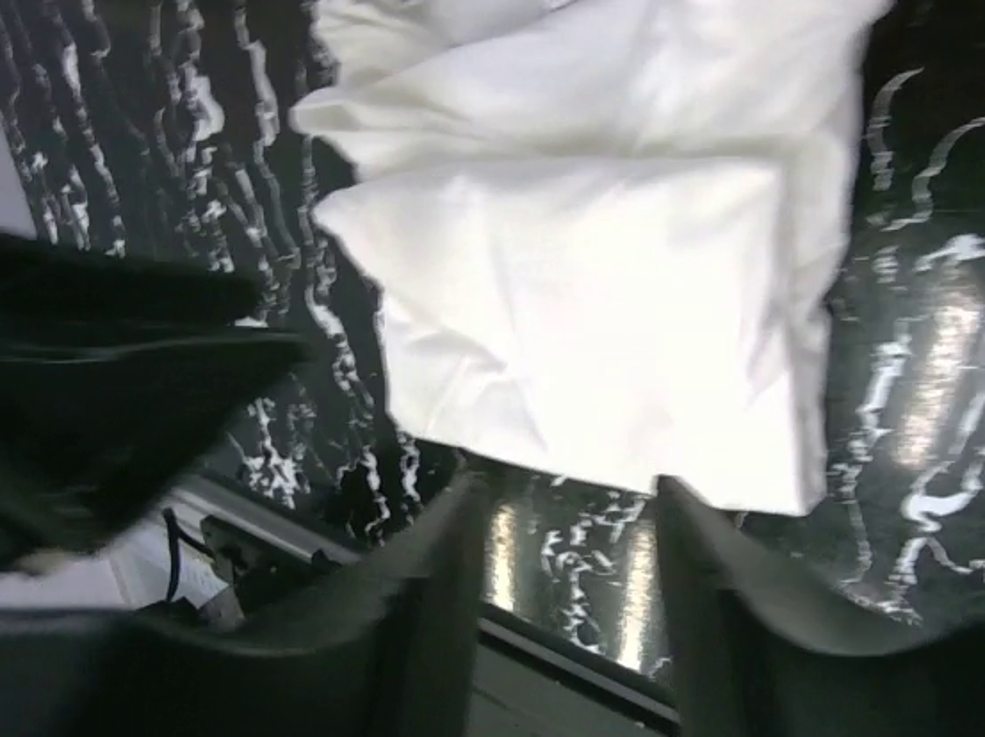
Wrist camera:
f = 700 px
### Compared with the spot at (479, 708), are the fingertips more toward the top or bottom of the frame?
Top

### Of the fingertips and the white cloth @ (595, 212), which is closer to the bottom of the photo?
The fingertips

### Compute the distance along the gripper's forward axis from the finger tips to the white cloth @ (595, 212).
Roughly 14.8 cm

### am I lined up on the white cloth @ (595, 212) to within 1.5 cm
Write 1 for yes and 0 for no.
0

